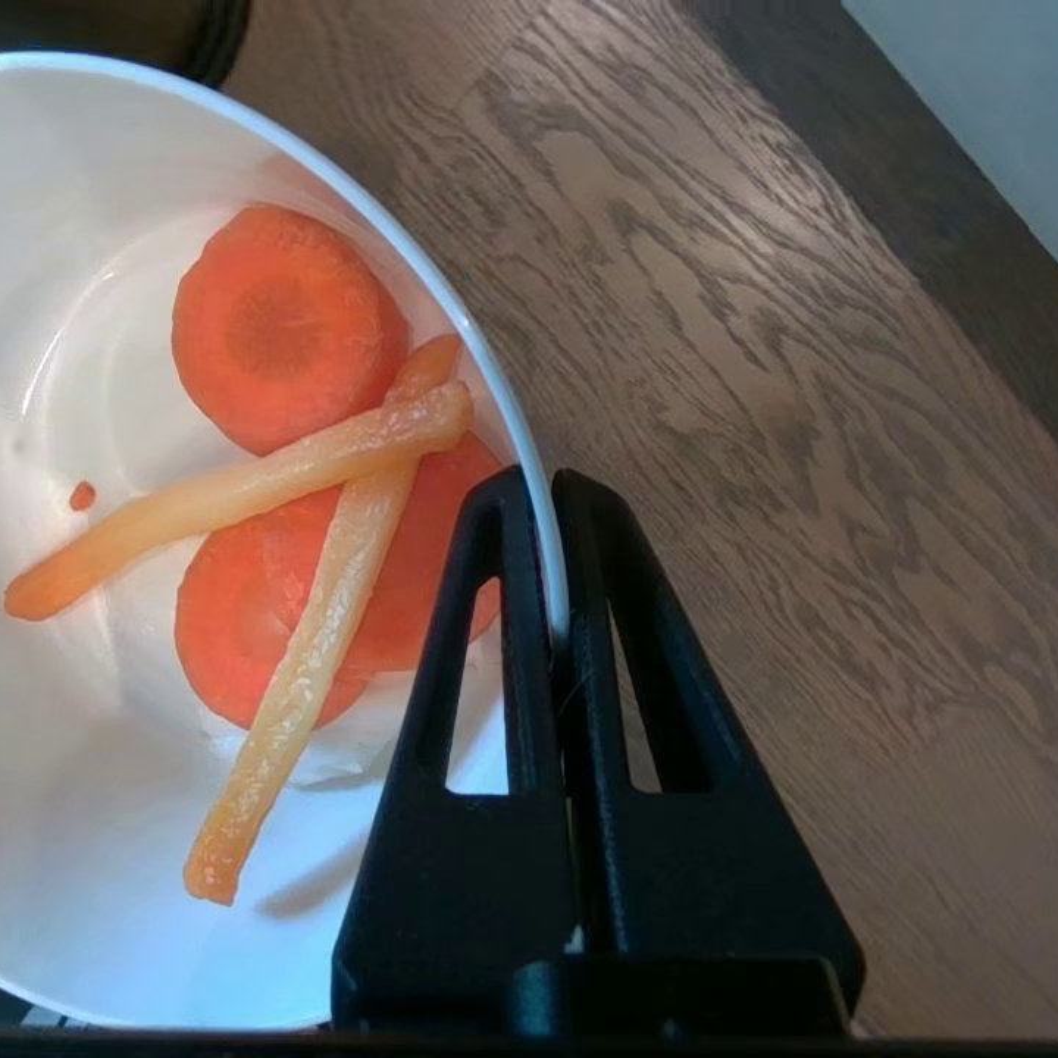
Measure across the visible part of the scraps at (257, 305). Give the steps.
Real span: about 3.3 cm
Edges: (207, 243), (348, 416)
Span in the image = sqrt((348 - 207)^2 + (416 - 243)^2) = 223 px
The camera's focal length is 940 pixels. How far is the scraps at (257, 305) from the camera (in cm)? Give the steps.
Distance from the camera = focal length * real span / span in the image = 940 * 3.3 / 223 = 13.9 cm
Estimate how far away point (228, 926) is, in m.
0.146
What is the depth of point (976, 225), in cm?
64.0
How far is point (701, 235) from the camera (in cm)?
66.5
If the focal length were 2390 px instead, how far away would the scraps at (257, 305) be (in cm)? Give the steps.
Distance from the camera = focal length * real span / span in the image = 2390 * 3.3 / 223 = 35.4 cm
